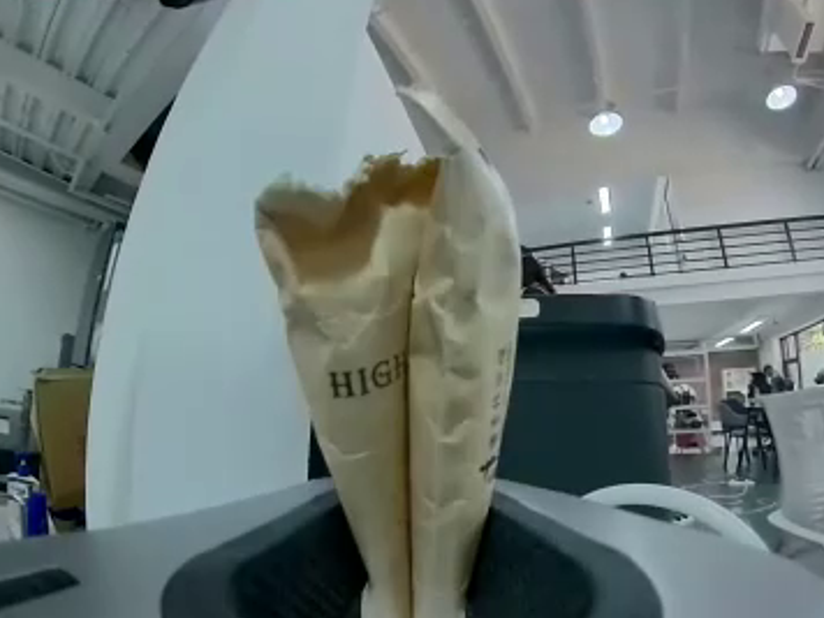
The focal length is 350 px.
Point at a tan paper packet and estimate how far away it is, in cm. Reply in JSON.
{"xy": [466, 288], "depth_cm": 6.0}
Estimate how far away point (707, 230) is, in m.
4.111
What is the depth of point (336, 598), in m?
0.077
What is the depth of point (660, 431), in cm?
40.9
